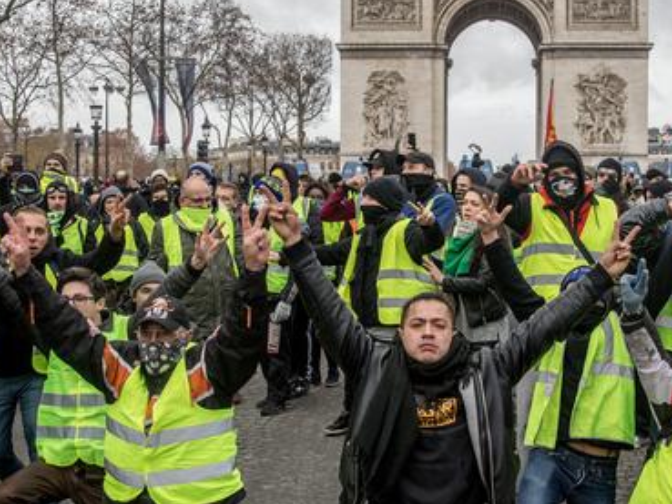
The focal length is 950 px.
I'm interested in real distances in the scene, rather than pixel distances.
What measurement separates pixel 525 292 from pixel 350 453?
161cm

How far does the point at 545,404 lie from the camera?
5053 millimetres

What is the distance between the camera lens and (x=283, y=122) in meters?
62.7

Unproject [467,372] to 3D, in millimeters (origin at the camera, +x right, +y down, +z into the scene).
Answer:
(545, 499, 3927)

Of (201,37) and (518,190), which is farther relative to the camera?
(201,37)

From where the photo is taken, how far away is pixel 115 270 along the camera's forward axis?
9416 millimetres

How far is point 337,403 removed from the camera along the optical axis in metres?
9.21

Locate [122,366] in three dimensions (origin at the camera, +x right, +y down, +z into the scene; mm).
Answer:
(-1013, 548, 4631)

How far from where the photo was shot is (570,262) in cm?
570

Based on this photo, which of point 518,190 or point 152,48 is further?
point 152,48

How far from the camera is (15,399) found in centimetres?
593

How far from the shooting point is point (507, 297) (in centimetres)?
503

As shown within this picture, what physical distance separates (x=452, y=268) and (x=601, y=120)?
1155 inches

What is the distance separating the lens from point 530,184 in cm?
599

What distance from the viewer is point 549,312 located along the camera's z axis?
13.6 ft

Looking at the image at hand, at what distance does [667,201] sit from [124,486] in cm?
320

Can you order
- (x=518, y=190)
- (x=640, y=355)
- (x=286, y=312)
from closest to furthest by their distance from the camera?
(x=640, y=355) < (x=518, y=190) < (x=286, y=312)

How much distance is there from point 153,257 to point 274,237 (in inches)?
50.6

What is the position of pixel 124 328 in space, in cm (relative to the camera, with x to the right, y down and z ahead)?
(-115, 42, 528)

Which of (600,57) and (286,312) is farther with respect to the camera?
(600,57)

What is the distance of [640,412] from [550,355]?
695 millimetres

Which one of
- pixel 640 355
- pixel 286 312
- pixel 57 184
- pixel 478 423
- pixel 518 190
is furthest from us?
pixel 57 184

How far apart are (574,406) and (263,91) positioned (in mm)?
55442
